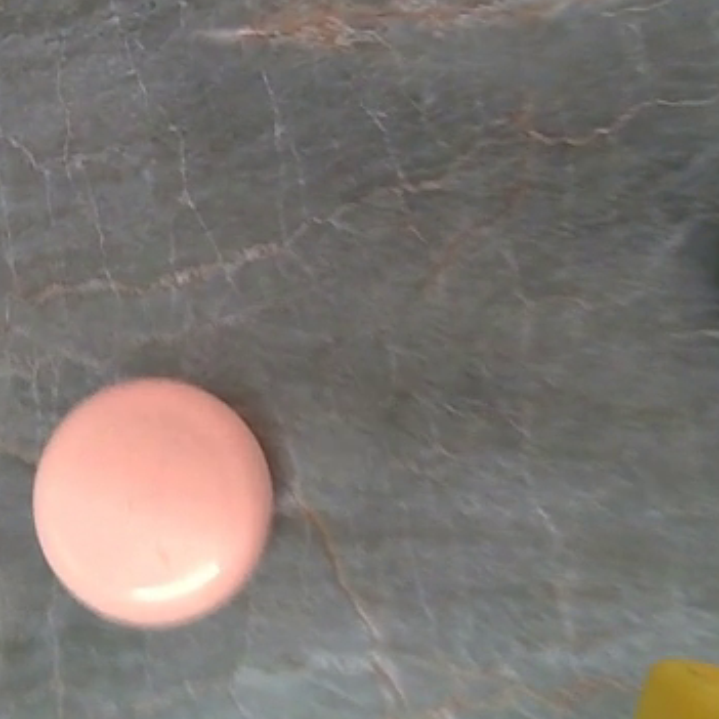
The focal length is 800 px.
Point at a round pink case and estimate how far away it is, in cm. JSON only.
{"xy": [152, 502], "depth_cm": 15.5}
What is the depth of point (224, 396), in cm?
17.2
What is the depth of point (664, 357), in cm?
15.3
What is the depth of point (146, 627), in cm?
17.5
